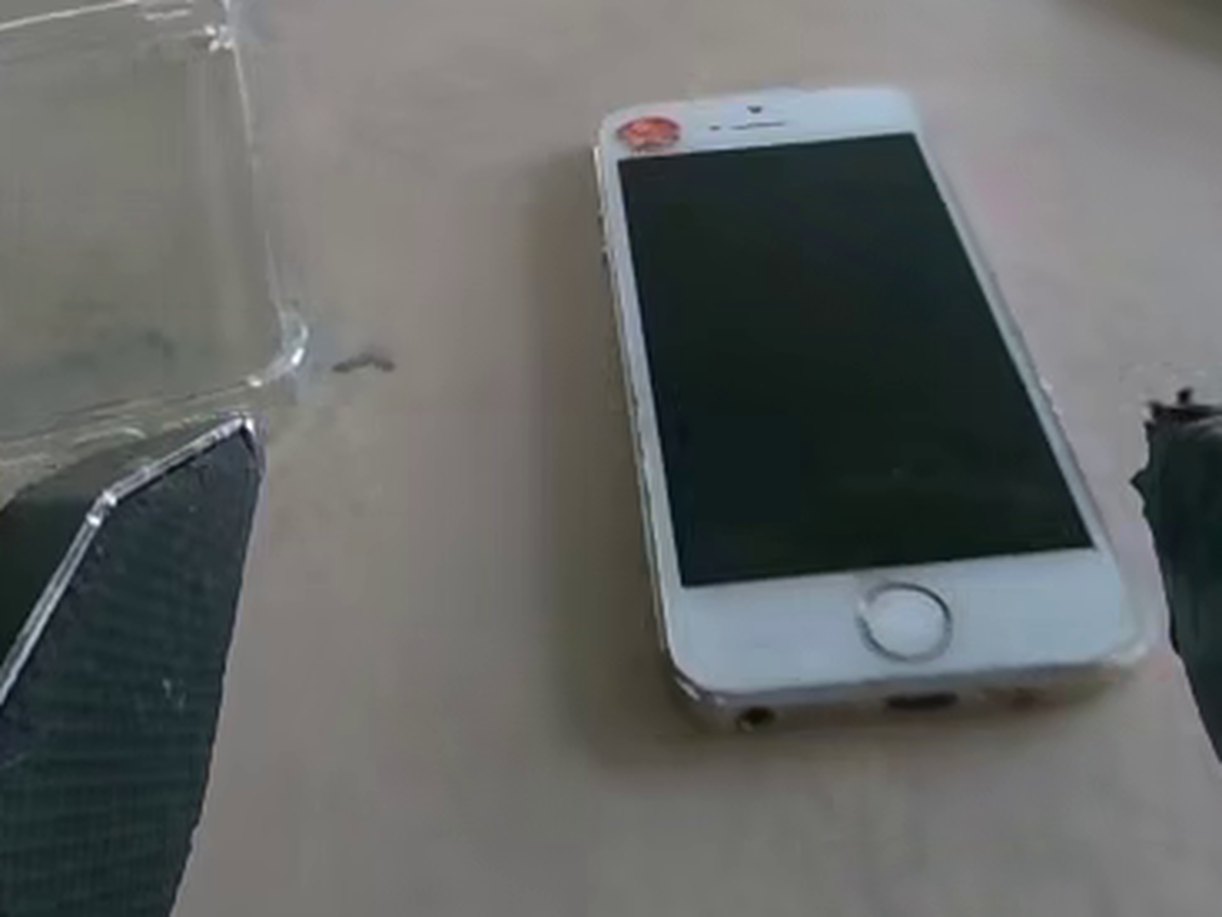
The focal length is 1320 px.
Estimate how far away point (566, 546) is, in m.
0.173
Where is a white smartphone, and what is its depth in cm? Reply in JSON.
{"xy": [871, 519], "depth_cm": 16.4}
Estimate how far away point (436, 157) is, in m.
0.236
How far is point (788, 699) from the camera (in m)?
0.148
